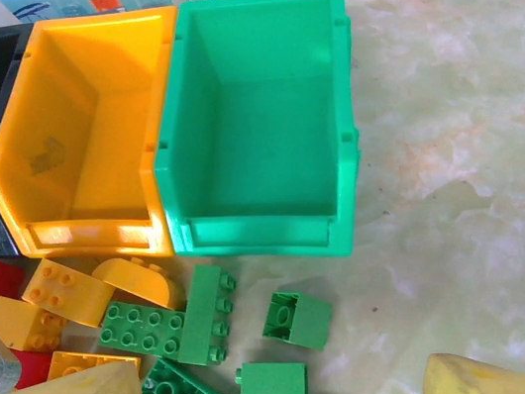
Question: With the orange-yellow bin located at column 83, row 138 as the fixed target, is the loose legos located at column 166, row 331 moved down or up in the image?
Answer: up

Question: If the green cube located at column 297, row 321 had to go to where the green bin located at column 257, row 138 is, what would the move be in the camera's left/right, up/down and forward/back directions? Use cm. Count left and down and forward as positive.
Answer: (2.9, -13.3, 8.2)

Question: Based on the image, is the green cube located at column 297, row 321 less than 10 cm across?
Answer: Yes.

